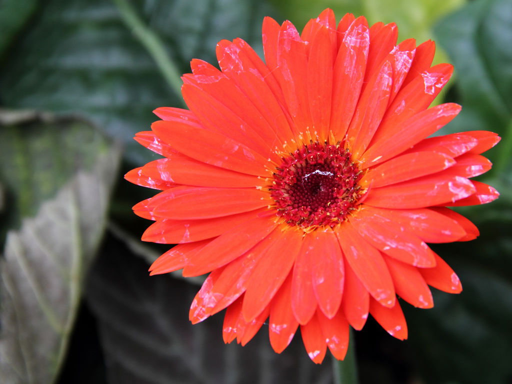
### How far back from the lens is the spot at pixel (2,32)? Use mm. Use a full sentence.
The distance between the lens and the spot at pixel (2,32) is 276 mm.

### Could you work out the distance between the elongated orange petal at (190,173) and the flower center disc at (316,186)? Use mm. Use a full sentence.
The elongated orange petal at (190,173) and the flower center disc at (316,186) are 55 mm apart.

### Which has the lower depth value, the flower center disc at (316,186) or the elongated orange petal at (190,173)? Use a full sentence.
Comparing the flower center disc at (316,186) with the elongated orange petal at (190,173), the nearer to the camera is the elongated orange petal.

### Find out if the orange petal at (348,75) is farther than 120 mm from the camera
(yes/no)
Yes.

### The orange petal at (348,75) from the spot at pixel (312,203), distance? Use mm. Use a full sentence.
The distance separating the orange petal at (348,75) and the spot at pixel (312,203) is roughly 46 mm.

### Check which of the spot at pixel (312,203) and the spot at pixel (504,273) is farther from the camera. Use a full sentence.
Of the spot at pixel (312,203) and the spot at pixel (504,273), the more distant from the viewpoint is the spot at pixel (504,273).

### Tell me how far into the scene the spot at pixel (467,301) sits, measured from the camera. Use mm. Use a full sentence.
From the viewpoint of this photo, the spot at pixel (467,301) is 256 mm away.

